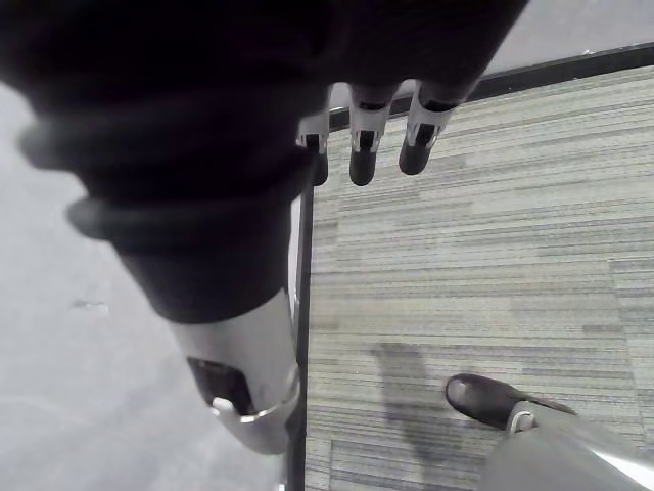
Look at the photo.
<question>Estimate the distance between the camera and the floor at pixel <480, 256>. In cm, please.</question>
<answer>55.6 cm</answer>
<question>Next: point <263, 402> or point <592, 72>, which is closer to the camera?</question>
<answer>Point <263, 402></answer>
<question>which is nearer, point <272, 124> or point <542, 202></question>
<answer>Point <272, 124></answer>
<question>Give me the range from the camera to point <138, 449>. In cm, please.</question>
<answer>27.6 cm</answer>
